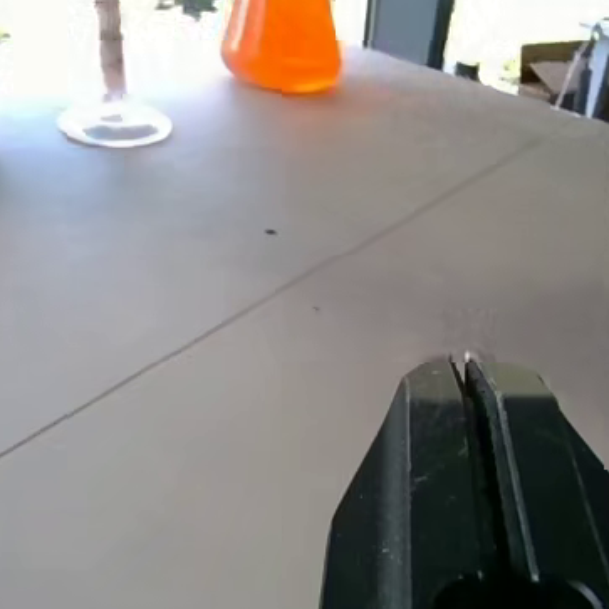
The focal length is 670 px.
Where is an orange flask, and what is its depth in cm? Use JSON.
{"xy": [279, 46], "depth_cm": 52.7}
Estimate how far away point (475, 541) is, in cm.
6.0
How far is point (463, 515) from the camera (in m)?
0.06
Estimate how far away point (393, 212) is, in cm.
38.8
